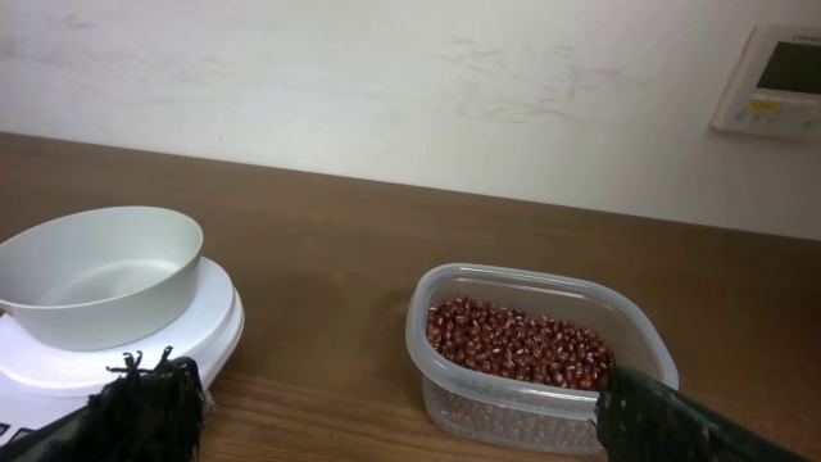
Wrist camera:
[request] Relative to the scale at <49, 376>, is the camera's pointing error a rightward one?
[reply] Yes
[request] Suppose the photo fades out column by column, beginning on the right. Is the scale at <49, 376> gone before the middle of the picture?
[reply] No
